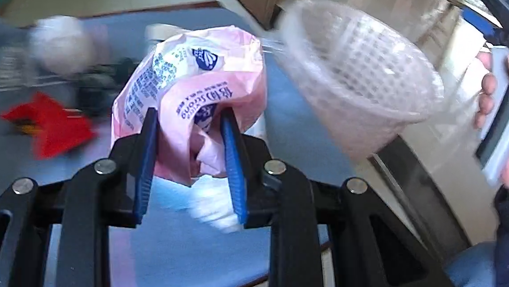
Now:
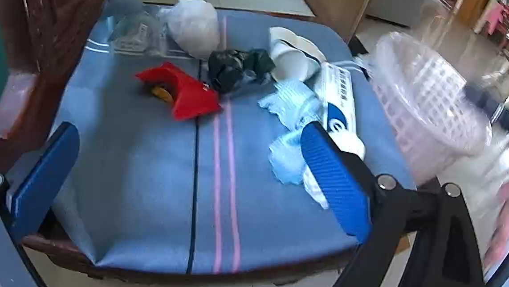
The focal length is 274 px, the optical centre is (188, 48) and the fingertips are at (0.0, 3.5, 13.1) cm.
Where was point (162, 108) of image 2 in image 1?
[35, 146]
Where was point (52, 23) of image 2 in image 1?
out of view
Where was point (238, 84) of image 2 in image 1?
[104, 104]
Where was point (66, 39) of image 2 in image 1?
out of view
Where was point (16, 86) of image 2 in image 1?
out of view
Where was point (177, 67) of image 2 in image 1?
[48, 95]
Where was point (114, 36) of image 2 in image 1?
out of view
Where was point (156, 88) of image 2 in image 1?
[23, 126]
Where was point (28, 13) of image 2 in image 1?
out of view
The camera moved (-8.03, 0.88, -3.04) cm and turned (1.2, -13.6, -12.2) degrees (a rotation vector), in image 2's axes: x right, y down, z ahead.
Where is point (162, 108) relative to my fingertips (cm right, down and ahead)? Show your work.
Same point in image 1: (35, 146)
Lens distortion: too large to triangulate
Estimated depth ≈ 28.9 cm
Right of the camera ≈ -2.8 cm
Down from the camera ≈ 6.5 cm
Offset = (right, down, depth) − fingertips = (-2.8, 6.5, 28.9) − (0.0, 3.5, 13.1) = (-2.8, 3.0, 15.8) cm
Between the fingers? no
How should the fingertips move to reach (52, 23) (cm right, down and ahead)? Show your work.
Same point in image 1: out of view, so can't triangulate
Estimated depth ≈ 20.5 cm
Right of the camera ≈ -11.2 cm
Down from the camera ≈ -2.0 cm
Offset = (right, down, depth) − fingertips = (-11.2, -2.0, 20.5) − (0.0, 3.5, 13.1) = (-11.2, -5.5, 7.4) cm
Between the fingers? no
